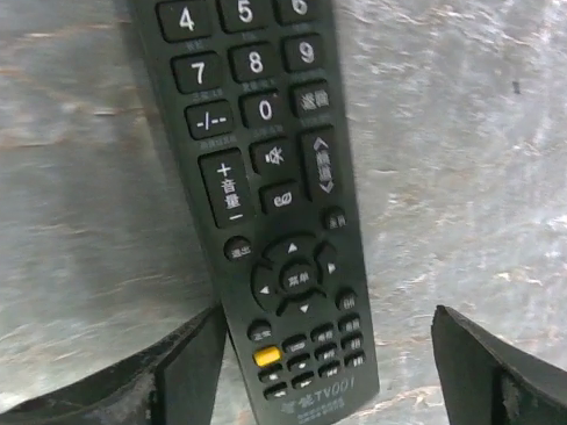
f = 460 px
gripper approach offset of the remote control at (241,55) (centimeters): 2
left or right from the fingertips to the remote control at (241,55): left
